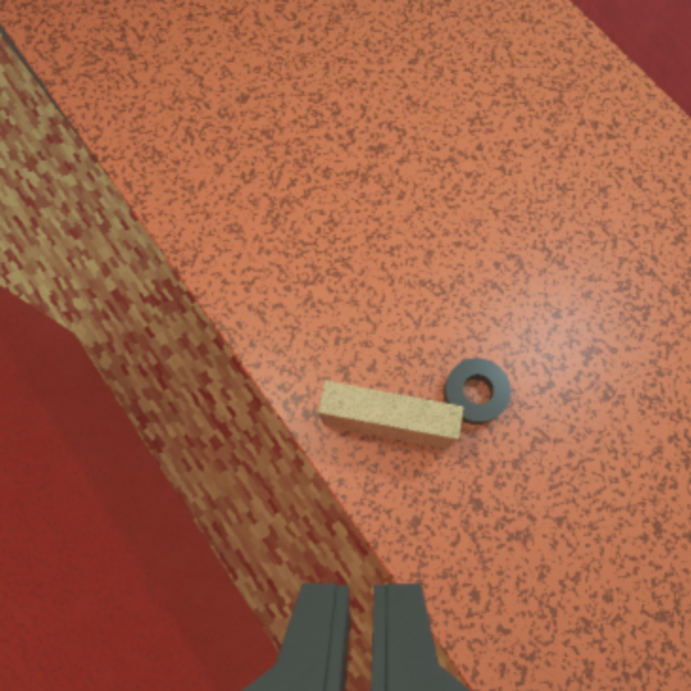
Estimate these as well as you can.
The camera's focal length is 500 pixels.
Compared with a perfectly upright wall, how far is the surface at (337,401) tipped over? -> 90°
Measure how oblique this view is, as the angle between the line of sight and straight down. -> 20°
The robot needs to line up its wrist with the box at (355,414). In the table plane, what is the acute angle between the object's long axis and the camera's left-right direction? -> 12°
